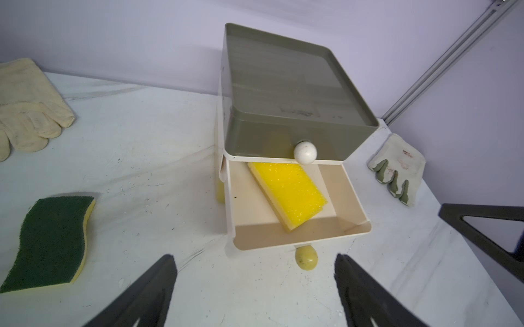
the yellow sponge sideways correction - right 0.045 meters
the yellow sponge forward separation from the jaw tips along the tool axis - 0.155 meters
